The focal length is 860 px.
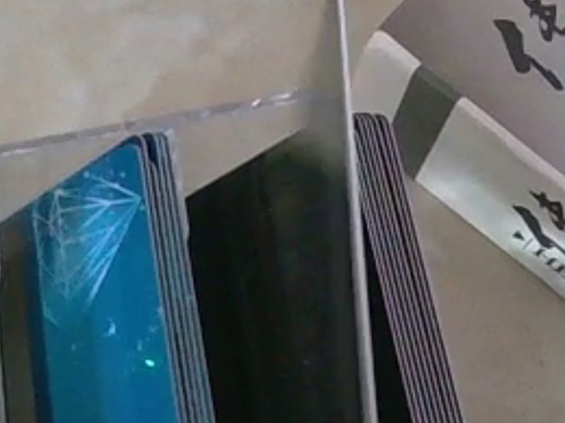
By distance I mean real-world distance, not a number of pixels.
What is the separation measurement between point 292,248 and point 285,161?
0.054 ft

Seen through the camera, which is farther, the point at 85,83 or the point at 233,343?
the point at 85,83

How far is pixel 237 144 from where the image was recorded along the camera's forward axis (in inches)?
6.39

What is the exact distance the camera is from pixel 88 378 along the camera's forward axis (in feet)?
0.496

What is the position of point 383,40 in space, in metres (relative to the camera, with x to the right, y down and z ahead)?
(0.023, -0.039, 0.197)

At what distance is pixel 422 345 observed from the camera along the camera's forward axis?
5.21 inches

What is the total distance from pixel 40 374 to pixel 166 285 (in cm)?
3.3

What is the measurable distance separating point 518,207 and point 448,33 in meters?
0.044

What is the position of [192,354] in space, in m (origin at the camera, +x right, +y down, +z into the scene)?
(-0.014, 0.024, 0.141)

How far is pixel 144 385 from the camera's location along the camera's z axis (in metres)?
0.142

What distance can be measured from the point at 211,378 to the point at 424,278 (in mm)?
41

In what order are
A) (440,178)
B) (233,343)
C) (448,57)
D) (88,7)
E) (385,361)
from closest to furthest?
(385,361) → (233,343) → (448,57) → (440,178) → (88,7)

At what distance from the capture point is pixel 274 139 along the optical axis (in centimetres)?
16.0

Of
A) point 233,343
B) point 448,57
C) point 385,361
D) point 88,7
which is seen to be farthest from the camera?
point 88,7

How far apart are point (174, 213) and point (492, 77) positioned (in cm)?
8.6

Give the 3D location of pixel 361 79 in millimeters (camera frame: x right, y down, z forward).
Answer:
(20, -32, 210)

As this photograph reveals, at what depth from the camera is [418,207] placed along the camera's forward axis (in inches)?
8.80

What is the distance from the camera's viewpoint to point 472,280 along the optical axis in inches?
8.52

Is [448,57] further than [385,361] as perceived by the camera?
Yes

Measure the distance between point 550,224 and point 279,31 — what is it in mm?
94

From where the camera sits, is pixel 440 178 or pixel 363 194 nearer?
pixel 363 194

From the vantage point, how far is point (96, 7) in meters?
0.239

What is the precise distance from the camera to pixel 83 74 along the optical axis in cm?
23.0
